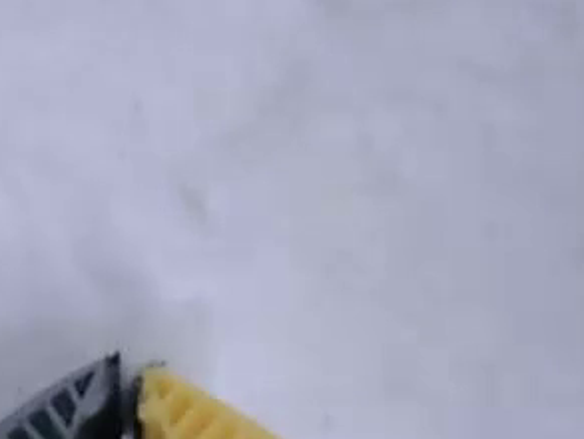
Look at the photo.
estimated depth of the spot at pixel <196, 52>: 11.9 centimeters
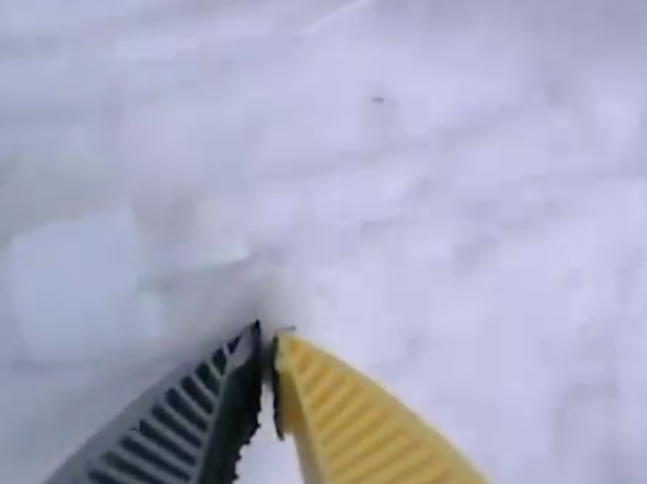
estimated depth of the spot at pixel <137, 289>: 12.3 centimeters
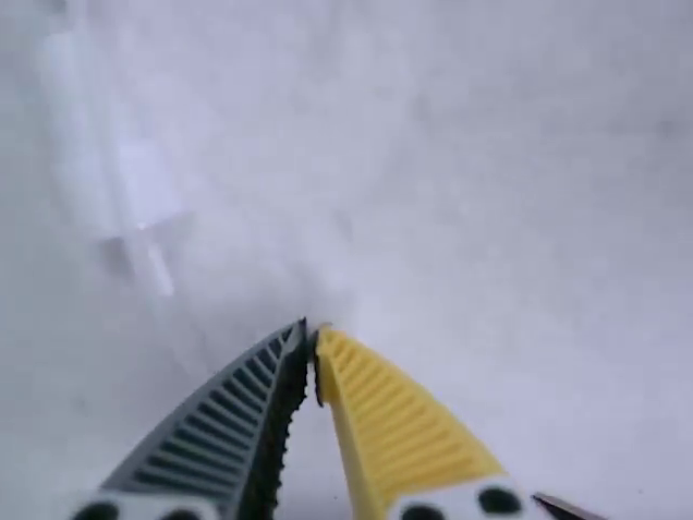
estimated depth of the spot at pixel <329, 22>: 10.9 centimeters
